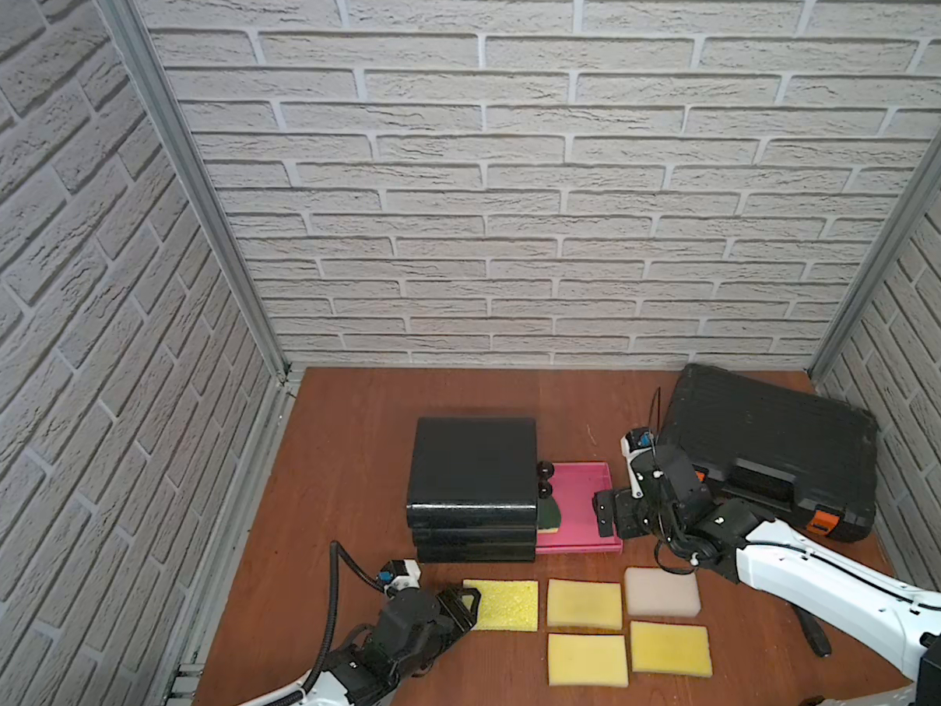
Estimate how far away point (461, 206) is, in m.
0.993
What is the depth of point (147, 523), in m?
0.833
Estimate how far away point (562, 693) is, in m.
0.825
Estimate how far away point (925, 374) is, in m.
0.939
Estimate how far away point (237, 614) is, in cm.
89.3
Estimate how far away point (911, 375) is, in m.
0.980
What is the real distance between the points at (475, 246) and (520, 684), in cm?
75.1
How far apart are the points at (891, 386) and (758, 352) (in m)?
0.276
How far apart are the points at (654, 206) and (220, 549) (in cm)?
98.5
